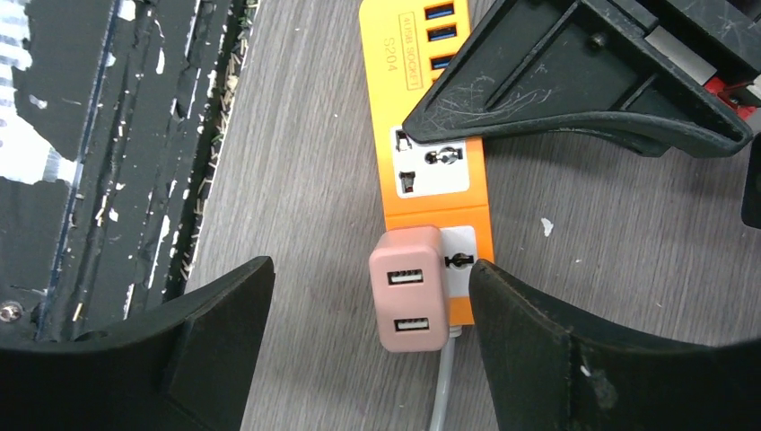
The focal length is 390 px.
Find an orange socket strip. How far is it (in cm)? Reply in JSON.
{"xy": [415, 30], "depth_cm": 16.8}
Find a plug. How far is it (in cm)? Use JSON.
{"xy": [410, 295], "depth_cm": 14.5}
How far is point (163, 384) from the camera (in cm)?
7.4
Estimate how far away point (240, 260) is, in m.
0.22
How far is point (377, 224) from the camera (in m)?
0.22
